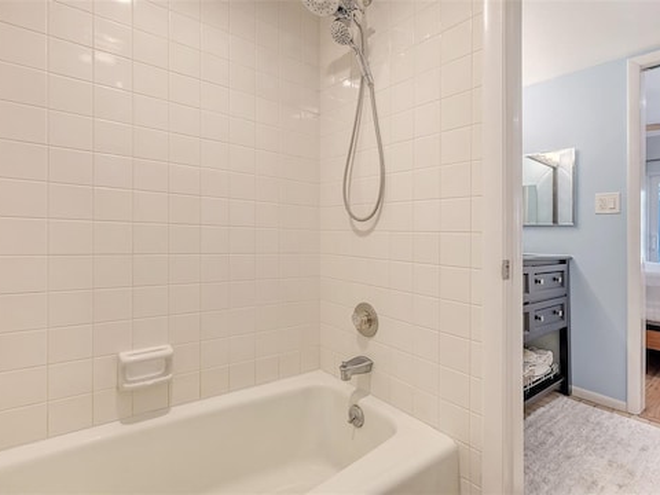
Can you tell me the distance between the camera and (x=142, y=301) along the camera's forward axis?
1.29m

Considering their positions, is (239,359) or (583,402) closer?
(239,359)

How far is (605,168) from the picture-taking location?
2.38m

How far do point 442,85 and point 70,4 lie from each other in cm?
118

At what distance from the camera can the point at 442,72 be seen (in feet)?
3.96

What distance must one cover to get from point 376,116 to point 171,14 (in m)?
0.81

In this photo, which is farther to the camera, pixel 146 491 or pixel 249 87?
pixel 249 87

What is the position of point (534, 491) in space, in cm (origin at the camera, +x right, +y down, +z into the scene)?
(86, 103, 158)

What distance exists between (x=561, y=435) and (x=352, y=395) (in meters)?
1.33

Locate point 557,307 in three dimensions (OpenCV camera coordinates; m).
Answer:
(1.47, 0.39, 2.42)

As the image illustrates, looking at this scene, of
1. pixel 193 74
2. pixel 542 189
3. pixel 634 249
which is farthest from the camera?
pixel 542 189

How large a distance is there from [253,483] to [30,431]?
75 centimetres

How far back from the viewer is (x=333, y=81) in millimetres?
1644

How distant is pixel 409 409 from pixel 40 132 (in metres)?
1.47

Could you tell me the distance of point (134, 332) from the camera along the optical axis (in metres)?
1.28

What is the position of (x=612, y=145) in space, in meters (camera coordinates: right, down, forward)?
(1.78, -0.64, 2.35)

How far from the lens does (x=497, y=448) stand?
3.51 feet

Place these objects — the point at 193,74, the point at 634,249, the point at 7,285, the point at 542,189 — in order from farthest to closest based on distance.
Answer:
1. the point at 542,189
2. the point at 634,249
3. the point at 193,74
4. the point at 7,285

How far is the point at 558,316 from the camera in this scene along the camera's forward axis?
2426 millimetres

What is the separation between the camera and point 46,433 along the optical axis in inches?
45.3

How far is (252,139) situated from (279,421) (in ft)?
3.76

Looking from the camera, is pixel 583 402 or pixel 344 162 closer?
pixel 344 162

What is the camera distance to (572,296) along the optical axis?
253 centimetres
